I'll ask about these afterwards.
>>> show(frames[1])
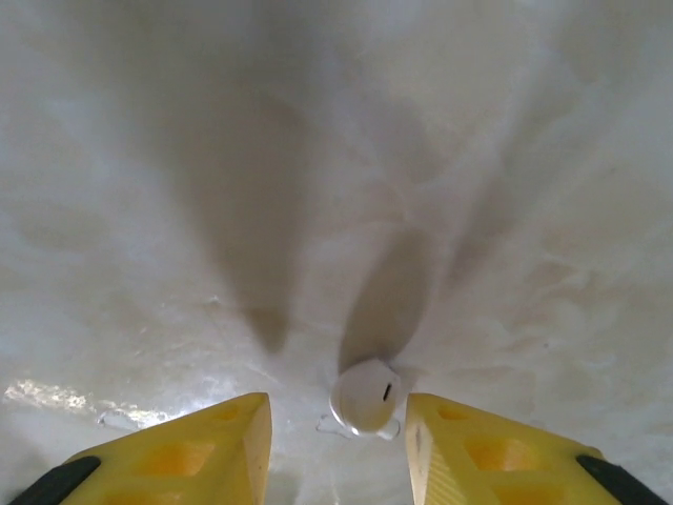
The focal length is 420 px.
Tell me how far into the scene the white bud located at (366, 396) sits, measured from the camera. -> Approx. 9.2 centimeters.
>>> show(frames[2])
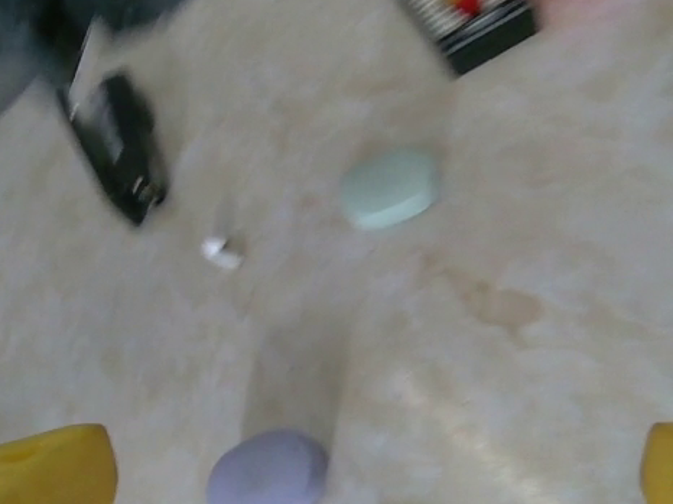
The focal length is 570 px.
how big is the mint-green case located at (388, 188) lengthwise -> Approx. 5.9 centimeters.
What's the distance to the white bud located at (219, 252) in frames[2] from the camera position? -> Approx. 37.4 centimeters.
